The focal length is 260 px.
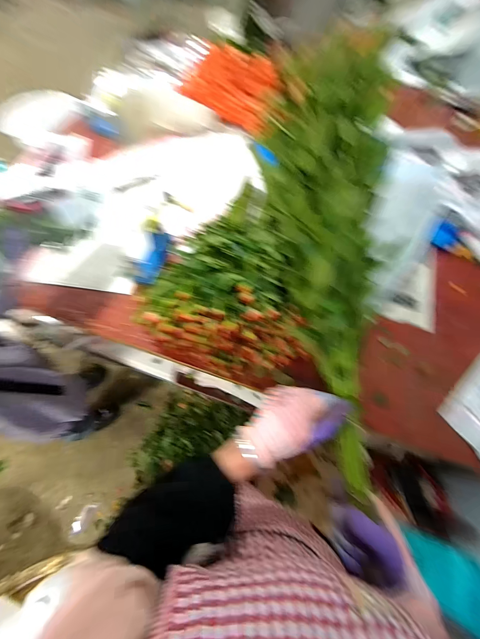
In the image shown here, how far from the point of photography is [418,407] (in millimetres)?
586

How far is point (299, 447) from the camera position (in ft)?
1.009

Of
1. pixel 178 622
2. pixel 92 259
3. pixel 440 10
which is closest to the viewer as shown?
pixel 178 622

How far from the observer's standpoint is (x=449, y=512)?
2.164 ft

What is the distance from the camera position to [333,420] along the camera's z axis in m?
0.315

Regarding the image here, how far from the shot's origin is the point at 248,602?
186 mm

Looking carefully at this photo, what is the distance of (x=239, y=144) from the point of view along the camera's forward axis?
3.344 feet

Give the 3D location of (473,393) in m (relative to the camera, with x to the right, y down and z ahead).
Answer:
(0.485, 0.154, 0.537)

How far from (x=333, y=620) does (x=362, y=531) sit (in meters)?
0.142

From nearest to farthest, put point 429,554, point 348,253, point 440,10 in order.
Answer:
point 348,253 → point 429,554 → point 440,10

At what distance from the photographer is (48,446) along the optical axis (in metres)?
1.098

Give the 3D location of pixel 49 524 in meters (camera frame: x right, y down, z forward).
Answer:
(-0.741, 0.798, 1.010)

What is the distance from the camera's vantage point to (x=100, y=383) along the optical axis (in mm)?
1295

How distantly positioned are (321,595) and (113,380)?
1.317 metres

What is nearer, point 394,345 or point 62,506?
point 394,345

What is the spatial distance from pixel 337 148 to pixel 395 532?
0.471 metres

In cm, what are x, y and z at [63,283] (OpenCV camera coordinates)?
(-50.3, -10.1, 73.7)

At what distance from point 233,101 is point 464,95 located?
97.9cm

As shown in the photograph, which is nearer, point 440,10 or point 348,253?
point 348,253

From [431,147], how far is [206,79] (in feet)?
2.751

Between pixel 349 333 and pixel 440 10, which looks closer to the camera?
pixel 349 333

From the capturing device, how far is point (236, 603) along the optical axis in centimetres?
18.6

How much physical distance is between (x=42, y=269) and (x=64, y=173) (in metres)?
0.416
